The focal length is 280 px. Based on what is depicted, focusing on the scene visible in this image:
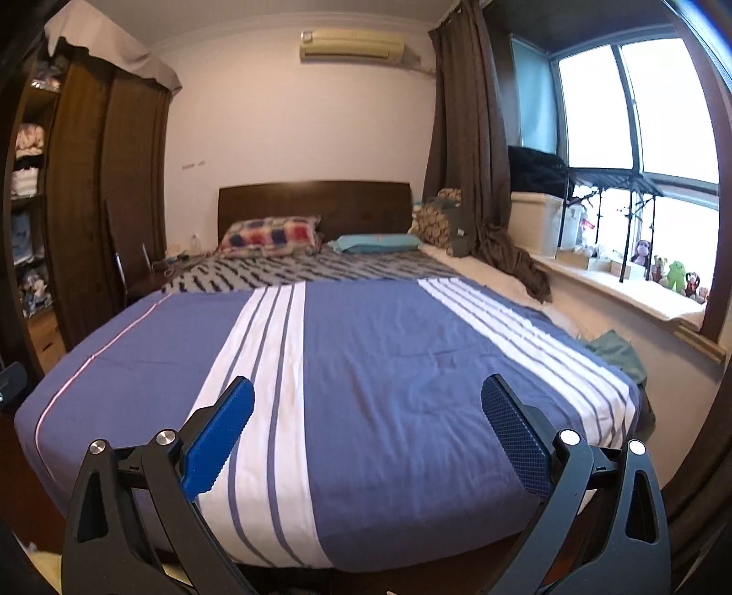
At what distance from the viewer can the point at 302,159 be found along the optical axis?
190.4 cm

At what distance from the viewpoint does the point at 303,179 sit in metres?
1.95

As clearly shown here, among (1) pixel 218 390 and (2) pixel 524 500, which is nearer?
(2) pixel 524 500

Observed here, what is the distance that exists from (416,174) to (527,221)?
42.68 inches

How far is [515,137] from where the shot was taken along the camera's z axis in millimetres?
1468

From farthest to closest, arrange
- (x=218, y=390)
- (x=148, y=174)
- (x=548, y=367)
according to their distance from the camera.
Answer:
1. (x=148, y=174)
2. (x=548, y=367)
3. (x=218, y=390)

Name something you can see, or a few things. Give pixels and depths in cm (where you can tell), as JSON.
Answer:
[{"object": "window", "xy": [641, 105]}, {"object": "crumpled green cloth", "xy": [618, 350]}, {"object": "brown curtain", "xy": [471, 137], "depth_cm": 138.8}, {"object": "teal pillow", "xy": [378, 243], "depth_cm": 173.2}, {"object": "blue bedspread", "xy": [403, 357], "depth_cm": 57.2}, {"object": "checked pillow", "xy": [272, 236], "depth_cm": 164.5}]

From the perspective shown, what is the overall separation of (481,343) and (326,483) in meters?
0.49

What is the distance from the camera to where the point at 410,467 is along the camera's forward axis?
1.019 ft

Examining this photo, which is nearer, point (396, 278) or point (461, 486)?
point (461, 486)

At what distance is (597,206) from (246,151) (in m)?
2.44

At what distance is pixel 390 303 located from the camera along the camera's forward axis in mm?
889

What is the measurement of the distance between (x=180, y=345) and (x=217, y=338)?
0.344 ft

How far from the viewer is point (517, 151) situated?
4.120 ft

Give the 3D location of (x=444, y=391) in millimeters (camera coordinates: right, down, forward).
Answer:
(139, 155, 461)

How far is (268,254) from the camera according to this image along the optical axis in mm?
1623

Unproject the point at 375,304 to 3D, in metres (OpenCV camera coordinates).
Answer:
(0.034, 0.007, 0.884)

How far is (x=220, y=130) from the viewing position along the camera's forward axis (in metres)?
1.70
